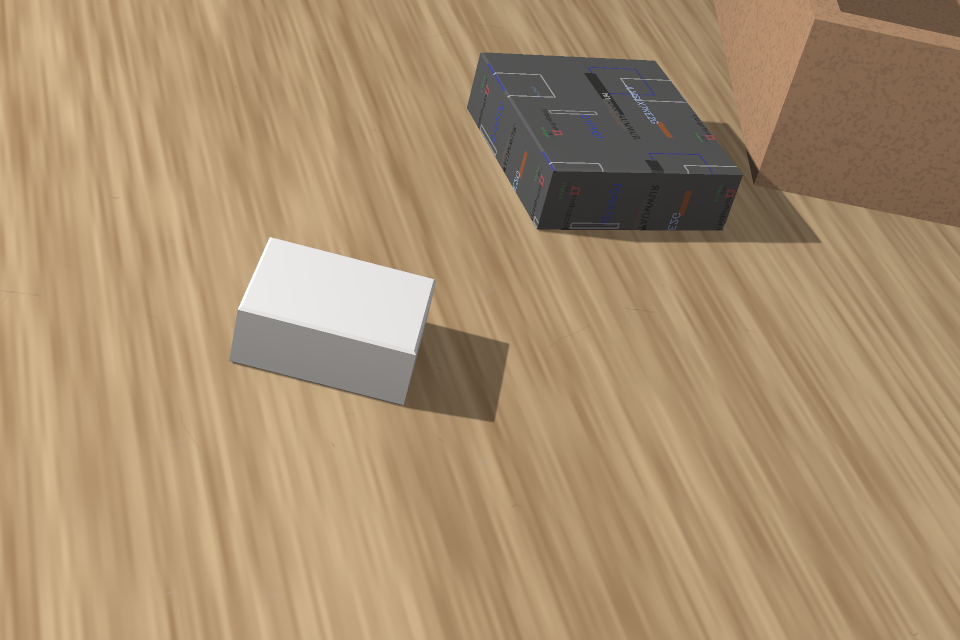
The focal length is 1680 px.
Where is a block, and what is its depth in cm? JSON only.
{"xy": [332, 321], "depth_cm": 50.5}
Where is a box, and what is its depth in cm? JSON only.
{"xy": [601, 144], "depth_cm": 62.1}
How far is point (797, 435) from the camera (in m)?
0.547
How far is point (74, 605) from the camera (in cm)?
42.2
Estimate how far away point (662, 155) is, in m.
0.625
